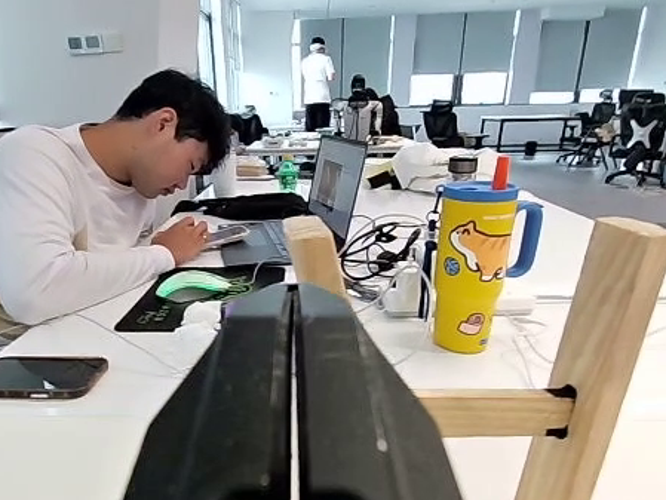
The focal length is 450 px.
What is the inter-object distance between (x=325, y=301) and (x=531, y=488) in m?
0.248

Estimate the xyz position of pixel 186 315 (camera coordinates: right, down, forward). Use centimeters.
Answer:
(-19.7, 8.8, 58.1)

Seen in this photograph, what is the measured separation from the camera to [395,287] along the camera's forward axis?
616 mm

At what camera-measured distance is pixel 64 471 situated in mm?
341

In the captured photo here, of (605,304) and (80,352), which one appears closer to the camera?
(605,304)

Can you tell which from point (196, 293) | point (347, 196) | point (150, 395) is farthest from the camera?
point (347, 196)

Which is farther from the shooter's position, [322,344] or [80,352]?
[80,352]

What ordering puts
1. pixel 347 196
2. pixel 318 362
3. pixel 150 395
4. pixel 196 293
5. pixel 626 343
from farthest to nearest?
1. pixel 347 196
2. pixel 196 293
3. pixel 150 395
4. pixel 626 343
5. pixel 318 362

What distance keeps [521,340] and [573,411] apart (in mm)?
355

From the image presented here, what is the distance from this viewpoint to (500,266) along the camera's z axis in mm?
510

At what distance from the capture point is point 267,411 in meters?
0.060

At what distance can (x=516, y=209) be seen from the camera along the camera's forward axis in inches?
20.56

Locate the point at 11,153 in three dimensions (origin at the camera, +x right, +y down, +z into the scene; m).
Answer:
(-0.493, -0.148, 0.651)

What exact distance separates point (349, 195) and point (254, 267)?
0.230 meters

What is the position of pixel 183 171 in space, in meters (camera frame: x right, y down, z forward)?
(-0.287, -0.150, 0.839)

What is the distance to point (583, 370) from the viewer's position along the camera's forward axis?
0.231 meters

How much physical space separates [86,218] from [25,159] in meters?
0.125

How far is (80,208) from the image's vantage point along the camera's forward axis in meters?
0.711

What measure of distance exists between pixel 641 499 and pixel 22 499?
46.3 cm

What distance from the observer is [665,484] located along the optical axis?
0.363m

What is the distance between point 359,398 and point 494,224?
46.0 cm

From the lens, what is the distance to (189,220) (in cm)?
85.3

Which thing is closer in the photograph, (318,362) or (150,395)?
(318,362)
